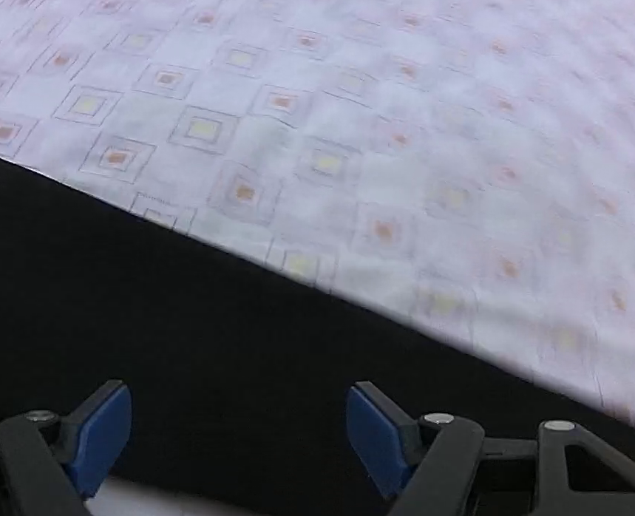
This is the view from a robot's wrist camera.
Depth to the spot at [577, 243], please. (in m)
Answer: 0.343 m
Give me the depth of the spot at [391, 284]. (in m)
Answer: 0.302 m
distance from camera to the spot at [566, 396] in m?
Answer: 0.282 m
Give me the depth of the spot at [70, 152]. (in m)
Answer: 0.309 m
